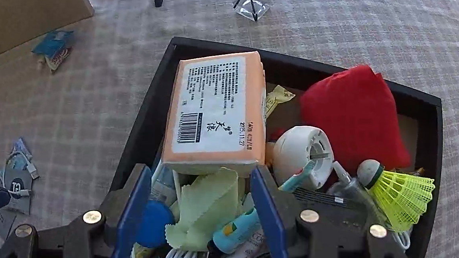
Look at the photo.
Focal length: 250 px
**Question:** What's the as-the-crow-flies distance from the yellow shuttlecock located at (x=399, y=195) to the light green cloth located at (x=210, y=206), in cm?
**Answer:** The distance is about 17.5 cm.

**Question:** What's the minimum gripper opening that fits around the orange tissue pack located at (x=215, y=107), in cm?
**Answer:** Around 8.9 cm, I'd say.

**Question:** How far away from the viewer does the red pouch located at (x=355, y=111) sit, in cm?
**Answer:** That's 20.8 cm.

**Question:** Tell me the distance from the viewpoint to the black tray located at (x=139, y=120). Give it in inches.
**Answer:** Around 10.6 in.

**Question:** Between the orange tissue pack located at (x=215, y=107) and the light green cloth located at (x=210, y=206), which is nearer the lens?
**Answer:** It's the light green cloth.

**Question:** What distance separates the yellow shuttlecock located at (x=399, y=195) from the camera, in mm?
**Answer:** About 157 mm.

